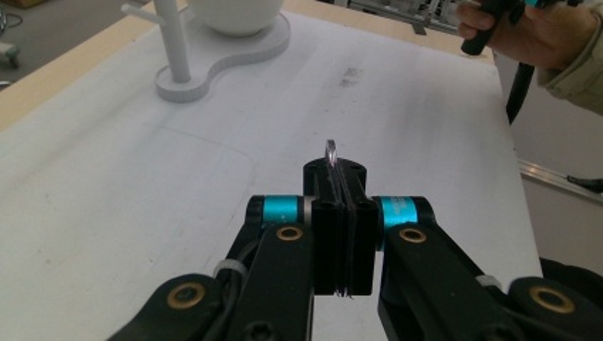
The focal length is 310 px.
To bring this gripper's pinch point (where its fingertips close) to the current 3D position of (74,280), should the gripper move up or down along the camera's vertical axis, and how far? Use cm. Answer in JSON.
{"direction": "down", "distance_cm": 7.0}

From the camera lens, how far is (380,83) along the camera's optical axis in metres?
0.413

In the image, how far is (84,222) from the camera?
0.799 feet

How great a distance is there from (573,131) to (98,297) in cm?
204.5

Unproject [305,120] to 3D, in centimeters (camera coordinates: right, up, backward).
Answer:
(0.4, 5.7, -34.9)

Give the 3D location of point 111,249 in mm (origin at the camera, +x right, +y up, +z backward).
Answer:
(-144, -60, -233)

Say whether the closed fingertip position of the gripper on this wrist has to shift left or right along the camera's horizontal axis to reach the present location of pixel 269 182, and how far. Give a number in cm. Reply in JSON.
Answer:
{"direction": "left", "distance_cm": 4.0}

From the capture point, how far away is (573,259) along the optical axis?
1089mm

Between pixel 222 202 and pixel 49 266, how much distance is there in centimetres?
13.0

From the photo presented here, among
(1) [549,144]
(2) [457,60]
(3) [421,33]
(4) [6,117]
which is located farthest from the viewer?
(1) [549,144]

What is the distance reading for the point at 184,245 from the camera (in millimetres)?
241

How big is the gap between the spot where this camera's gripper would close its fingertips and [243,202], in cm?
17.1

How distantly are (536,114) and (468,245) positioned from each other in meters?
1.767

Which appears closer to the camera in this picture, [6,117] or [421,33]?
[6,117]

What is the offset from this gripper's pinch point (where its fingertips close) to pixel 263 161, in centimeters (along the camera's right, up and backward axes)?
(-4.7, 1.7, -19.1)

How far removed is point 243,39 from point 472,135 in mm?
320

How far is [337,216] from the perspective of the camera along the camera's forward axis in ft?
0.251

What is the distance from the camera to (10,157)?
27.4 cm

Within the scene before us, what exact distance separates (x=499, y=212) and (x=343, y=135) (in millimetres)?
172

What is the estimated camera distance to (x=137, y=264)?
228 mm

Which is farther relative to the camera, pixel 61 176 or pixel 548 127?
pixel 548 127

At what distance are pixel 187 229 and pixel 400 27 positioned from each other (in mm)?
506

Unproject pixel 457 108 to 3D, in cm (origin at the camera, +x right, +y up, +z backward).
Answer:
(20.1, 8.0, -39.6)

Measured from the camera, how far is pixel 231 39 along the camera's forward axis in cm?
41.8

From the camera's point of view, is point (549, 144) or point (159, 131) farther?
point (549, 144)

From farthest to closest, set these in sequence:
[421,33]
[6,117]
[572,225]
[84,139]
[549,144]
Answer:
[549,144], [572,225], [421,33], [6,117], [84,139]

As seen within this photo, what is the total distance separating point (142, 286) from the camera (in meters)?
0.219
